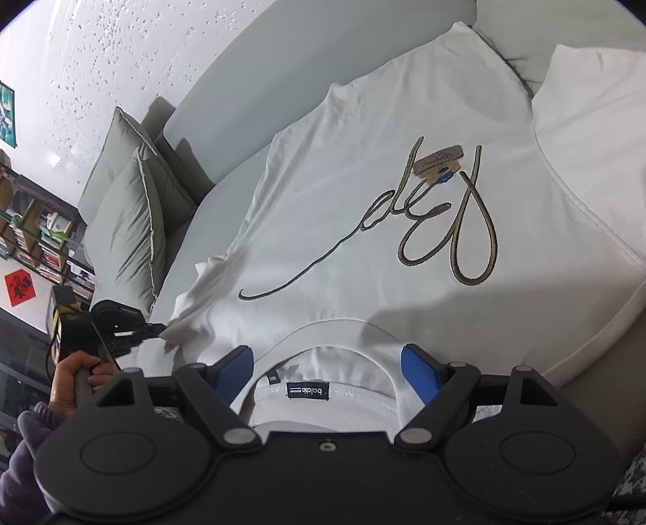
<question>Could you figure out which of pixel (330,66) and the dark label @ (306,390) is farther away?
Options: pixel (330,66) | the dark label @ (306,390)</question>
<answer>pixel (330,66)</answer>
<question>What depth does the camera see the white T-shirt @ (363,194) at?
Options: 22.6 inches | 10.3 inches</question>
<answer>10.3 inches</answer>
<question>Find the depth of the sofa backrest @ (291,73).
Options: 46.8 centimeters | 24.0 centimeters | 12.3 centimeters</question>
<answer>46.8 centimeters</answer>
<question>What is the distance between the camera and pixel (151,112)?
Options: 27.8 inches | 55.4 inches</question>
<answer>27.8 inches</answer>
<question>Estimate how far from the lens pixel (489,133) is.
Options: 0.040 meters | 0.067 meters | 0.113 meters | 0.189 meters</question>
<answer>0.189 meters</answer>
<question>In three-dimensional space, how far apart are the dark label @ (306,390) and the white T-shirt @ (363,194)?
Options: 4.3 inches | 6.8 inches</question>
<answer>6.8 inches</answer>
